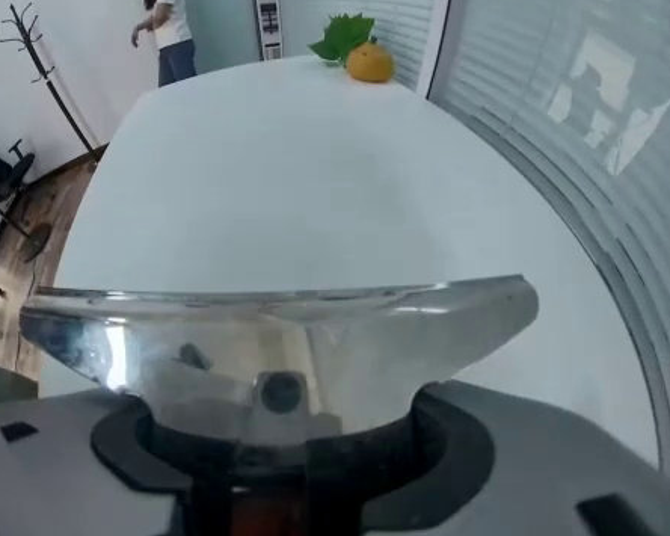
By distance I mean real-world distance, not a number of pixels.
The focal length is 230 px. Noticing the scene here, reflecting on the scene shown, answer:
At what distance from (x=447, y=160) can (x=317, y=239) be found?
19.9cm

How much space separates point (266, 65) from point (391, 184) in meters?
0.561

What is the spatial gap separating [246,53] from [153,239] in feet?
10.420

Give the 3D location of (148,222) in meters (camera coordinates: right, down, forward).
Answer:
(-0.183, -0.045, 0.176)

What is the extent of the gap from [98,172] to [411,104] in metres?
0.530

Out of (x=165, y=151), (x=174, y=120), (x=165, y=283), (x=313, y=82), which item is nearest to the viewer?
(x=165, y=283)

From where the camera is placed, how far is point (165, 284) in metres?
0.147

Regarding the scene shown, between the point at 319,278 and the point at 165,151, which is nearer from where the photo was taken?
the point at 319,278

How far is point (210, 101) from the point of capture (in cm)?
32.8

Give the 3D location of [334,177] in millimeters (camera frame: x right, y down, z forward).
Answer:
(1, -91, 222)

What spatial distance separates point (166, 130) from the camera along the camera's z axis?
0.271 metres

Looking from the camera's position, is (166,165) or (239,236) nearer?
(239,236)

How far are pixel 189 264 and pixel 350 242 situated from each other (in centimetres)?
13.2

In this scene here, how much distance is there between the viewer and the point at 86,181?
1468 millimetres

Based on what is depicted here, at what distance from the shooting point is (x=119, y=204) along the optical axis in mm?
186

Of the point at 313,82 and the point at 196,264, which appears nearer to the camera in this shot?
the point at 196,264

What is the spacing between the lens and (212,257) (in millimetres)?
164

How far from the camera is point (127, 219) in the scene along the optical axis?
0.576ft

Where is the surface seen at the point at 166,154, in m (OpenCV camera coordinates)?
(-0.224, -0.157, 0.235)

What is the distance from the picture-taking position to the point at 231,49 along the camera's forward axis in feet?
5.793

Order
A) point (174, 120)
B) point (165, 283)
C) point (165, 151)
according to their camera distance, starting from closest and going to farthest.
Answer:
point (165, 283), point (165, 151), point (174, 120)

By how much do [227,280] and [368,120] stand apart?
0.295 m

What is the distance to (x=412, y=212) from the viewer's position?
206 mm
